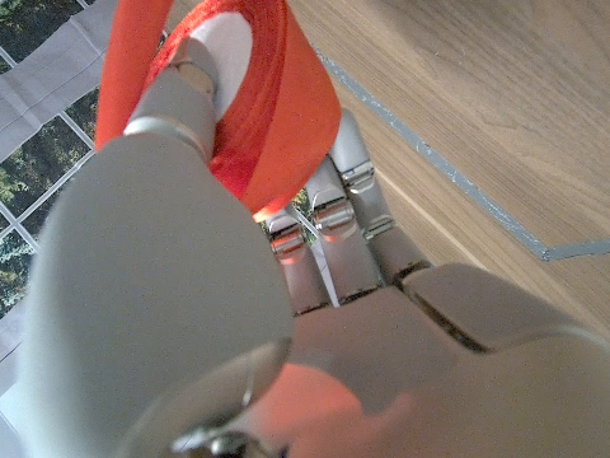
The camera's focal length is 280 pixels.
Any idea how far the surface at x=470, y=155 is from the surface at x=366, y=42? Use a full sentence. -> The direct distance between the surface at x=470, y=155 and the surface at x=366, y=42 works out to 0.161 m.
Camera distance of the surface at x=524, y=20? Use a full sentence. -> From where the picture was taken, the surface at x=524, y=20 is about 0.228 m away.
What distance is the surface at x=561, y=297 from the camera at? Use a full sentence. -> Judging by eye, the surface at x=561, y=297 is 0.401 m from the camera.
Which has the lower depth value, the surface at x=592, y=31 or the surface at x=366, y=42? Use a full sentence. -> Of the surface at x=592, y=31 and the surface at x=366, y=42, nearest the camera position is the surface at x=592, y=31.
Report the depth value at the surface at x=470, y=155. Use a full sentence. -> The camera is separated from the surface at x=470, y=155 by 0.337 m.
Estimate how far from the lens the surface at x=399, y=42 is. Use a full sentence. -> The surface at x=399, y=42 appears at a camera distance of 0.298 m.
